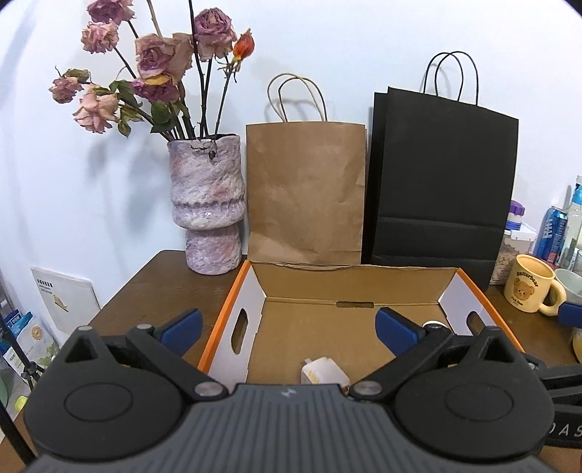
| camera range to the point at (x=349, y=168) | 0.43 meters |
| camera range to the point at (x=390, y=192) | 0.39 meters |
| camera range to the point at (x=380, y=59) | 0.39 meters |
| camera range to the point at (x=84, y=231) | 0.62 meters |
